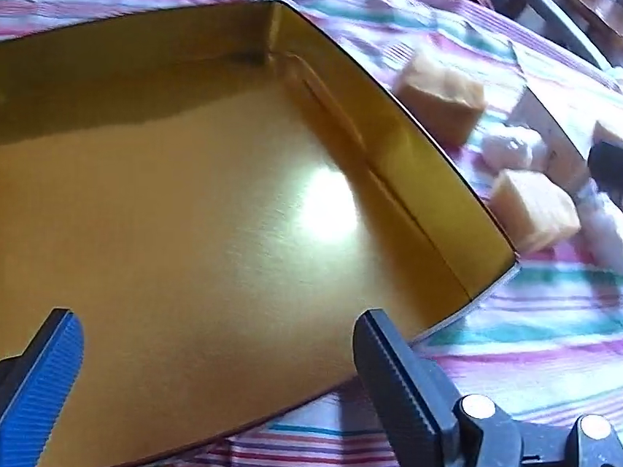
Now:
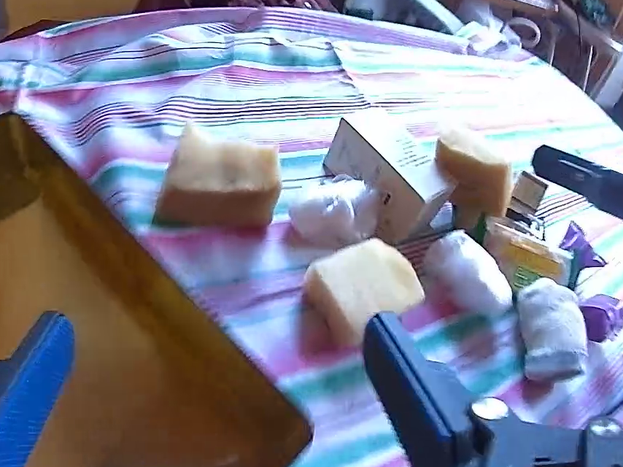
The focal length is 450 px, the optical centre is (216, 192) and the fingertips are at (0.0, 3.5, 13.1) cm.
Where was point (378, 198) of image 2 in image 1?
[547, 152]
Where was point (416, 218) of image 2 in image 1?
[574, 176]
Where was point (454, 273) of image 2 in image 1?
[597, 226]
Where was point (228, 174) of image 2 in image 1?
[449, 90]
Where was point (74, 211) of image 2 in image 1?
[317, 91]
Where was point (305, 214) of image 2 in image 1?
[493, 145]
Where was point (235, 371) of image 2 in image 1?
[455, 208]
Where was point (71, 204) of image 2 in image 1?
[314, 85]
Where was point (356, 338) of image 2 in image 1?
[534, 233]
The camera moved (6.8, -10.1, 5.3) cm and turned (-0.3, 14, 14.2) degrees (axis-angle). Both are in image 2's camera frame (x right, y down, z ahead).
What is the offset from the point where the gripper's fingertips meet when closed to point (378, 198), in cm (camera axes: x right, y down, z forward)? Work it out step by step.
Same point in image 1: (547, 152)
Lens distortion: too large to triangulate
Depth by eye ≈ 31.9 cm
Right of the camera ≈ 12.0 cm
Down from the camera ≈ 0.4 cm
From the fingertips = (right, down, depth) − fingertips = (12.0, 0.4, 31.9) − (0.0, 3.5, 13.1) = (12.0, -3.1, 18.8) cm
Is that point where the fingertips would close? no
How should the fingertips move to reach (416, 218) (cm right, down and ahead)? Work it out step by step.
Same point in image 1: (574, 176)
Lens distortion: too large to triangulate
Depth by eye ≈ 30.6 cm
Right of the camera ≈ 14.6 cm
Down from the camera ≈ 1.9 cm
From the fingertips = (right, down, depth) − fingertips = (14.6, 1.9, 30.6) − (0.0, 3.5, 13.1) = (14.6, -1.6, 17.5) cm
Is that point where the fingertips would close? no
